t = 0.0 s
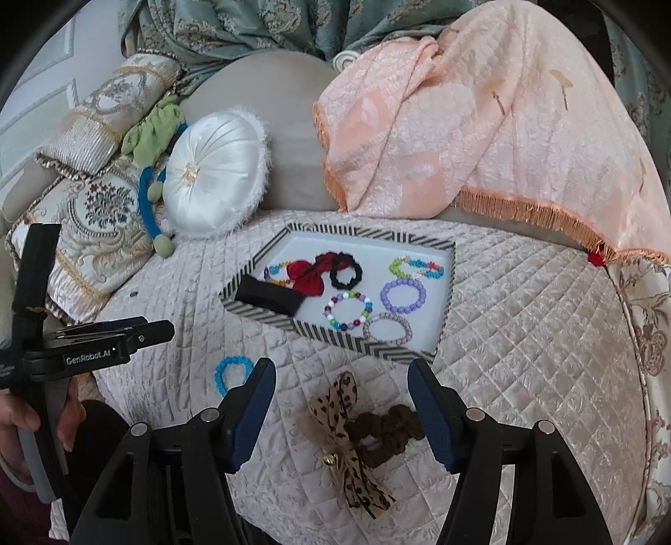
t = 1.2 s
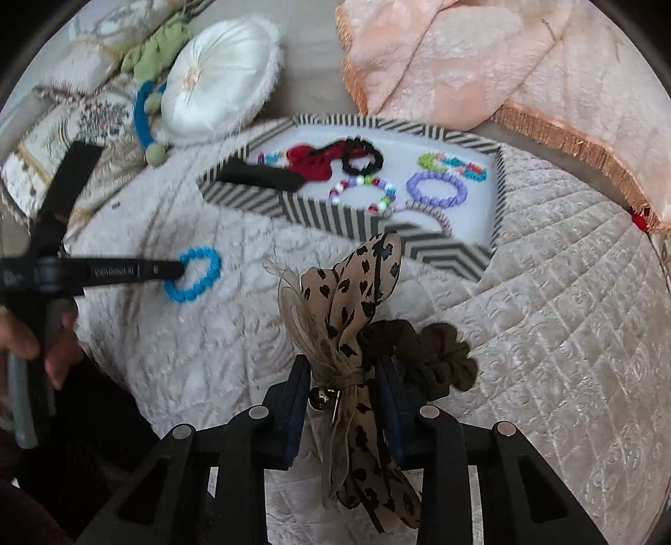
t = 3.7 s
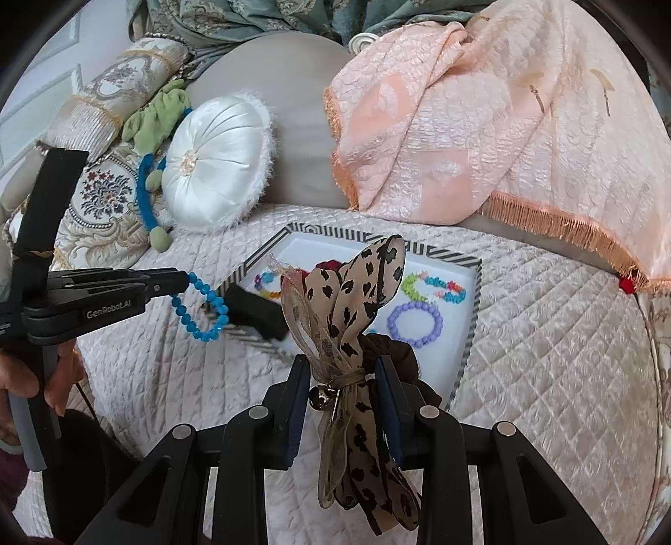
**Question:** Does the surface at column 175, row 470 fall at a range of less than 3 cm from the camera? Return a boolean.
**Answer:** false

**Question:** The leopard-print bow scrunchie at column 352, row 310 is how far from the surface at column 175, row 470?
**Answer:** approx. 9.8 cm

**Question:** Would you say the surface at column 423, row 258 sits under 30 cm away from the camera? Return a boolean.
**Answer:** false

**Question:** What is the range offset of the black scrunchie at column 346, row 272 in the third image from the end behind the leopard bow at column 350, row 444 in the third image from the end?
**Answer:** approx. 21.5 cm

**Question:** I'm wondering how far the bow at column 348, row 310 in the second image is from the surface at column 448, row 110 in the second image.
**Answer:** approx. 44.3 cm

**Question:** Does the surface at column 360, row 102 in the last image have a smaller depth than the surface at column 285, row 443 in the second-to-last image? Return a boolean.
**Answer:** false

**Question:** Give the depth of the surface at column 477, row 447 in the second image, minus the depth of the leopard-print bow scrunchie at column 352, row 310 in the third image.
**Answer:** -6.0 cm

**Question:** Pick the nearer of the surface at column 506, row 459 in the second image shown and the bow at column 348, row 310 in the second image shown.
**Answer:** the surface at column 506, row 459 in the second image shown

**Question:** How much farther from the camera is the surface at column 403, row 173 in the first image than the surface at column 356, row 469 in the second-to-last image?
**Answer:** 39.6 cm

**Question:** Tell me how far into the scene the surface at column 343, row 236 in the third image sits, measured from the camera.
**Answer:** approx. 41.5 cm

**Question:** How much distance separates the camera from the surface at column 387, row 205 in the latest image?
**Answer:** approx. 48.4 cm

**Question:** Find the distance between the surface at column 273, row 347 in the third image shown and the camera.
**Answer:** approx. 28.3 cm

